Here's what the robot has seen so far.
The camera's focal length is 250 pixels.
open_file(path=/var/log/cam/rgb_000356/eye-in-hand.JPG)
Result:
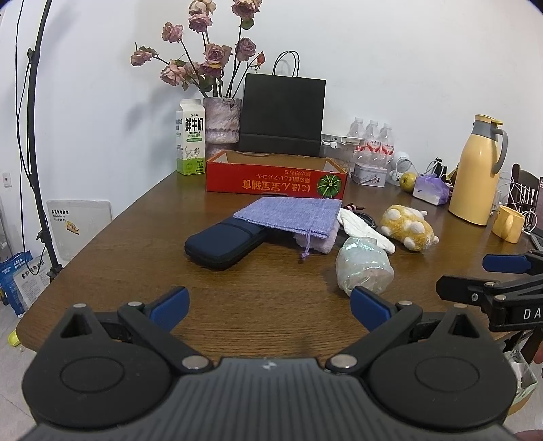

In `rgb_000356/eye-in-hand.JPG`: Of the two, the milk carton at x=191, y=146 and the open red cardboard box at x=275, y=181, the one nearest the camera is the open red cardboard box.
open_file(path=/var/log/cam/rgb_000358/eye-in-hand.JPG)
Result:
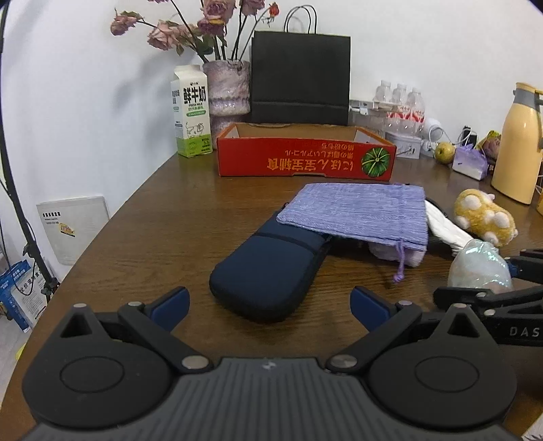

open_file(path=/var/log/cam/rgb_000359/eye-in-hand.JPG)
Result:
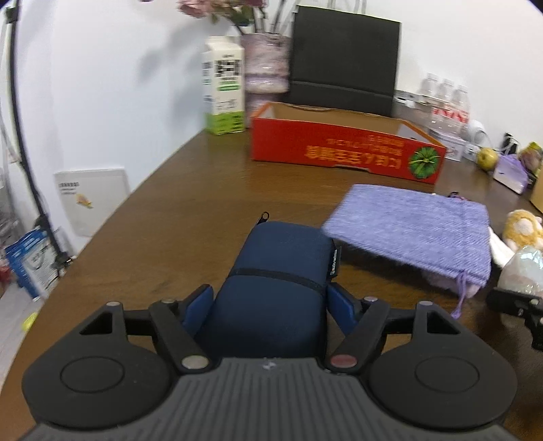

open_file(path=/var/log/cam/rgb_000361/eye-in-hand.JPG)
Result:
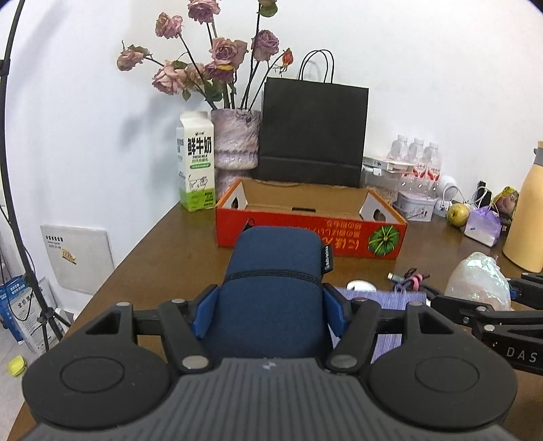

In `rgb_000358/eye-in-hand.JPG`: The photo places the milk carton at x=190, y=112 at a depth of 53.2 cm.
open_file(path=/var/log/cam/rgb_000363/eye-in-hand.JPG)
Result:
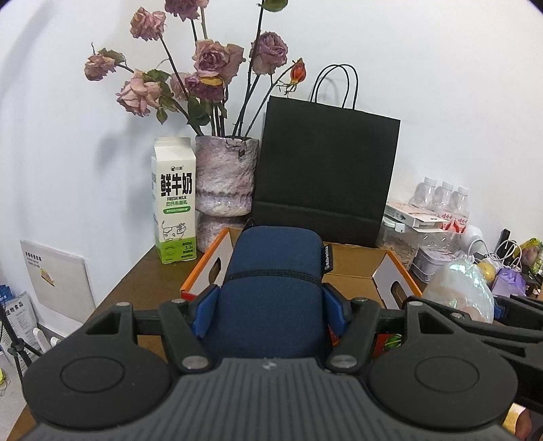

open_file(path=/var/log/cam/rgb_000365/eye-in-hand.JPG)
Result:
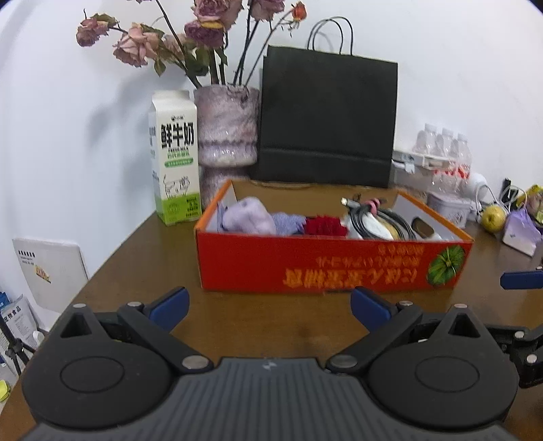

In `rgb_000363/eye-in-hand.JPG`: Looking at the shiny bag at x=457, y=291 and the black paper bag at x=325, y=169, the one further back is the black paper bag.
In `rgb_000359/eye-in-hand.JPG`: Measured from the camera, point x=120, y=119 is 67.1 cm away.
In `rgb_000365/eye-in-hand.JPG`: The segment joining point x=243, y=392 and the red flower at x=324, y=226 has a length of 26.0 cm.
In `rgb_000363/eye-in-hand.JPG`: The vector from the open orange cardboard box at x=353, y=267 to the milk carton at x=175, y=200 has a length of 35.8 cm.
